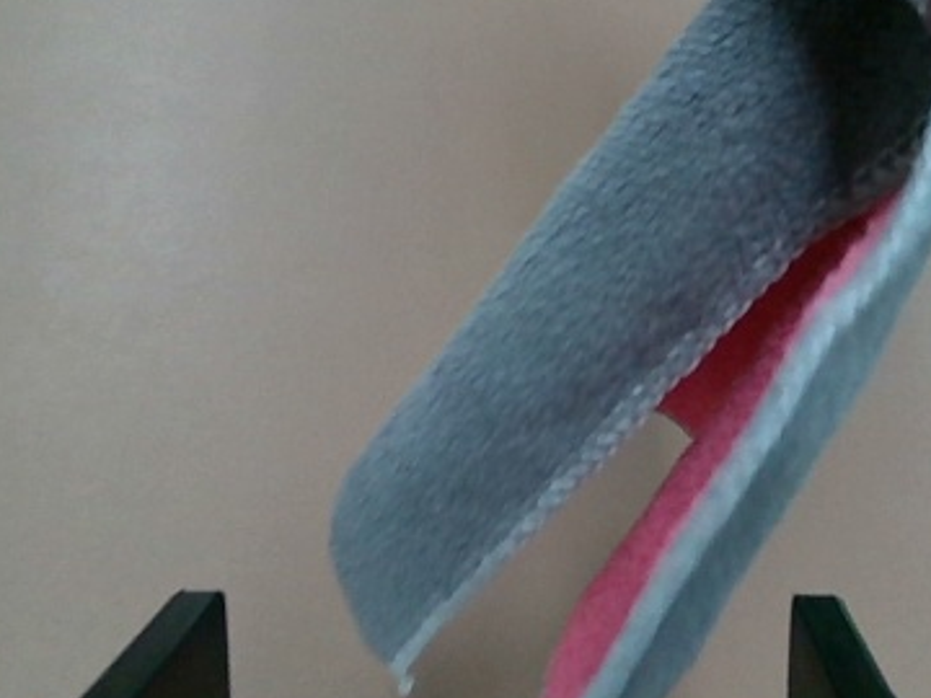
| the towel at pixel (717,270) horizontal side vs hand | right |
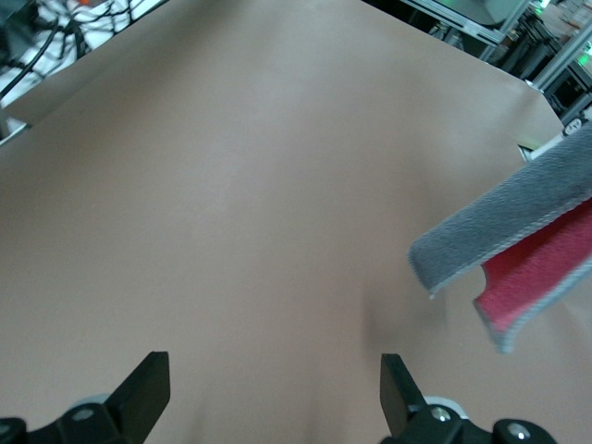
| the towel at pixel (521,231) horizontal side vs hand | right |
